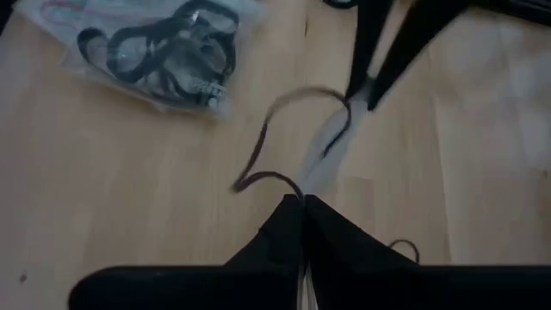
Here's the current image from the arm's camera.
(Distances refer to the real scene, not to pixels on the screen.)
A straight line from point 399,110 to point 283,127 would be 14.6 centimeters long.
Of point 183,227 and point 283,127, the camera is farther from point 283,127.
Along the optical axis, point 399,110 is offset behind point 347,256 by 26.9 centimeters.
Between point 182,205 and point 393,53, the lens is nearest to point 393,53.
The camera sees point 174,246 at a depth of 23.9 centimeters.
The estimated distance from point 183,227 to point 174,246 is 1.7 centimeters.
